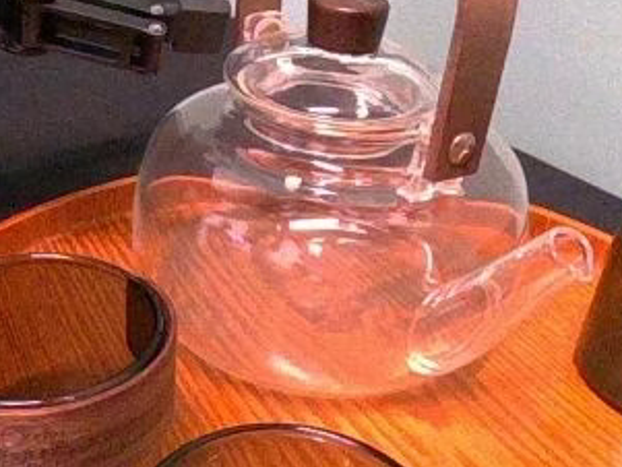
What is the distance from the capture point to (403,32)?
22.43 inches

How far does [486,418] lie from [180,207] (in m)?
0.126

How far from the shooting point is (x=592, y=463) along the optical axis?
0.265m

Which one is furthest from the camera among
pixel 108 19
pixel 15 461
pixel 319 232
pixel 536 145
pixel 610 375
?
pixel 536 145

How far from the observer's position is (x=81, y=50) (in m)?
0.281

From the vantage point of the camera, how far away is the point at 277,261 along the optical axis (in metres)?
0.251

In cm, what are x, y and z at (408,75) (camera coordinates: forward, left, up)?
(26.9, -3.1, 5.0)

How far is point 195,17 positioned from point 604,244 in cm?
20.5

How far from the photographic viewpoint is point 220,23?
11.49 inches

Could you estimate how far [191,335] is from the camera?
0.272 meters

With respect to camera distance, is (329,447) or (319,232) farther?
(319,232)

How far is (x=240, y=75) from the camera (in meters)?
0.278

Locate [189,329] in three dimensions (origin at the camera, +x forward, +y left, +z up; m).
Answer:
(0.271, 0.041, -0.033)

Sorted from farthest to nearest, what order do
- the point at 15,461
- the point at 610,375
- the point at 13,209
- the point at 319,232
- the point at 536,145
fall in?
the point at 536,145 > the point at 13,209 > the point at 610,375 > the point at 319,232 > the point at 15,461

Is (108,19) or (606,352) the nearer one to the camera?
(108,19)

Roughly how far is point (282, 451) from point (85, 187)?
0.261m

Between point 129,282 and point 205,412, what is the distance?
0.061 m

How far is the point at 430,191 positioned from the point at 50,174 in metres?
0.241

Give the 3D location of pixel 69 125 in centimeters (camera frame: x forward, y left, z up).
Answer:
(47.4, 14.2, 6.3)

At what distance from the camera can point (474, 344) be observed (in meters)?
0.262

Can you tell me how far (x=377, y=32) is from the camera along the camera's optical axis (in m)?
0.271

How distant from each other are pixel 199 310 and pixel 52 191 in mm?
173

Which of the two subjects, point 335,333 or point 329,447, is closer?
point 329,447
